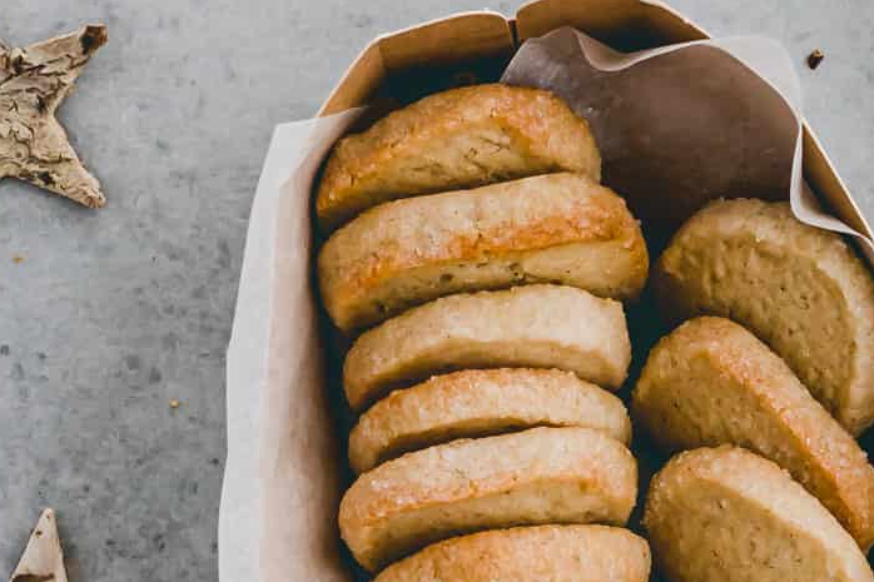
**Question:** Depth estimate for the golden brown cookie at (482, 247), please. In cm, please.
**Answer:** 38.8 cm

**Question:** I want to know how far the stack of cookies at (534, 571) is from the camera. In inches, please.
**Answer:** 15.0 in

